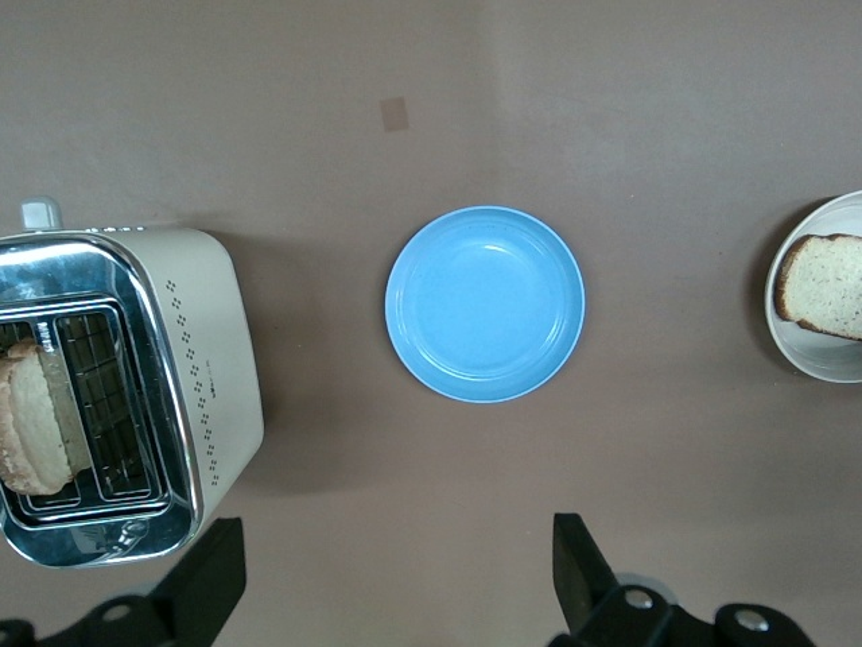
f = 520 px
* **lateral move to align with the toaster:** left: 19.6 cm
* **the plate located at <486, 302> sideways correction:** right: 6.2 cm
